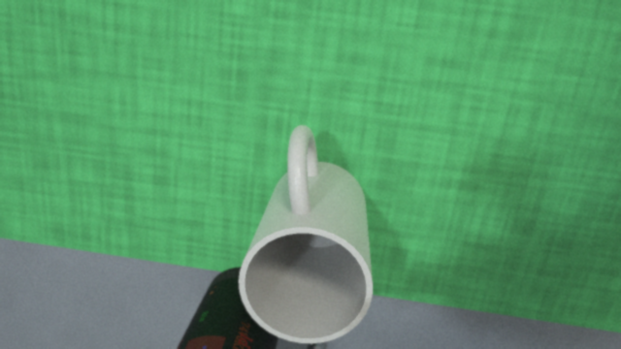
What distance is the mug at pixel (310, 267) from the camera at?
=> 11.8 inches
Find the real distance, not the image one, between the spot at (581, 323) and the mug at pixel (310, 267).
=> 8.1 inches
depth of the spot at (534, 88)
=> 11.1 inches
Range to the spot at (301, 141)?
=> 9.1 inches
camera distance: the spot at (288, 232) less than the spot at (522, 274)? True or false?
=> True
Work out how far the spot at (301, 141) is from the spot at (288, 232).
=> 1.9 inches
